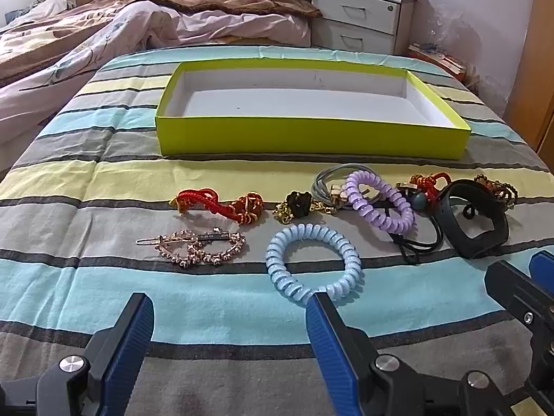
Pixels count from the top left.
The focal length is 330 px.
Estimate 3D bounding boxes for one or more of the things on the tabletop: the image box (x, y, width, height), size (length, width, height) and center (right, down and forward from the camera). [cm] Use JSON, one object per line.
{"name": "red braided bracelet", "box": [169, 188, 95, 37], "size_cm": [5.5, 1.8, 1.5], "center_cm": [-3.7, -0.1, 19.8]}

